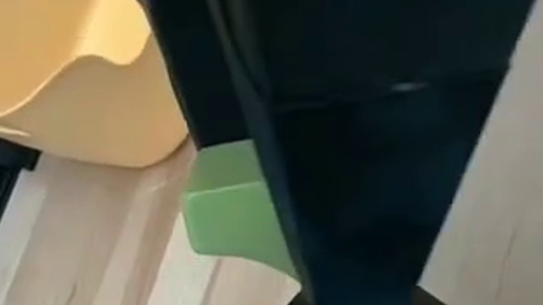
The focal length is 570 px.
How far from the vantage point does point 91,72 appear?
309 mm

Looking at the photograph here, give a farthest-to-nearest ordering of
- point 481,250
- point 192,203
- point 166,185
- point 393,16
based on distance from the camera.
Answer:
point 166,185 > point 481,250 > point 192,203 > point 393,16

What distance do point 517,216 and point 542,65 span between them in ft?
0.273

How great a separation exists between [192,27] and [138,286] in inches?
11.37

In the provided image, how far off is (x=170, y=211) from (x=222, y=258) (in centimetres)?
5.8

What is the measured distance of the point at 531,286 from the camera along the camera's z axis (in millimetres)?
248

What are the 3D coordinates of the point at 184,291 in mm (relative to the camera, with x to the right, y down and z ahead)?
(-54, 88, 347)

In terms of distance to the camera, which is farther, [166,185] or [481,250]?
[166,185]

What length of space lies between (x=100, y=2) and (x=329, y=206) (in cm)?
48.5

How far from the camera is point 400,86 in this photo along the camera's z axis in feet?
0.184

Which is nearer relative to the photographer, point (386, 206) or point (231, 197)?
point (386, 206)

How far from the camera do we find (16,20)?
453 mm

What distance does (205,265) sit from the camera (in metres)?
0.348

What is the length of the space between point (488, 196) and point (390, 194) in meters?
0.234

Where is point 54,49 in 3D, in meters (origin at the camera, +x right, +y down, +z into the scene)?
(-0.175, -0.082, 0.477)

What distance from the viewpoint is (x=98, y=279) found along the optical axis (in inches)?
15.30

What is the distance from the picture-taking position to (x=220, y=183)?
3.79 inches

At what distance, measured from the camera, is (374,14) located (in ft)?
0.169

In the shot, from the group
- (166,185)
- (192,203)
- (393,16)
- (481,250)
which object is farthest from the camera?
(166,185)

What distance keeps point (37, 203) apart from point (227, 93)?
391 mm

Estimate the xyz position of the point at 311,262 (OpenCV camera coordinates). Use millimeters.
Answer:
(5, 14, 68)

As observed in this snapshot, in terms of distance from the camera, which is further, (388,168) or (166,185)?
(166,185)

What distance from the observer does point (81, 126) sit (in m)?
0.336
